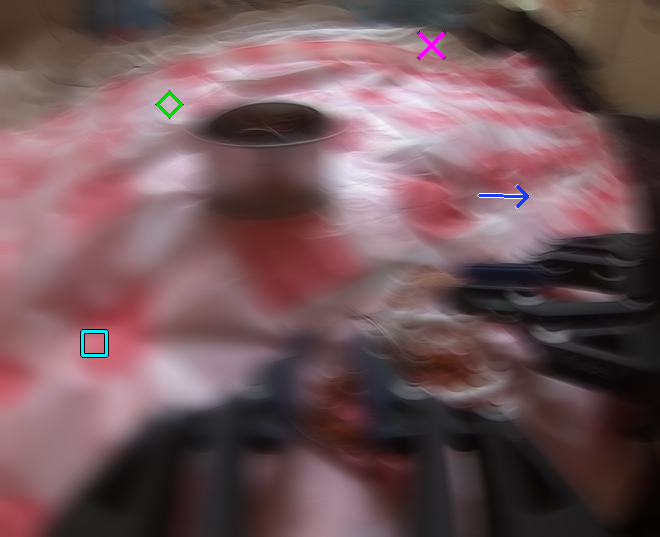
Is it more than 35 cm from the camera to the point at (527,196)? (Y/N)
N
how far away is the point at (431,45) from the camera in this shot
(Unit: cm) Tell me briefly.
Maybe 58 cm.
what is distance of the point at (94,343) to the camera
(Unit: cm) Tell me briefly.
It's 11 cm away.
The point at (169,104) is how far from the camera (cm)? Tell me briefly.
Its depth is about 23 cm.
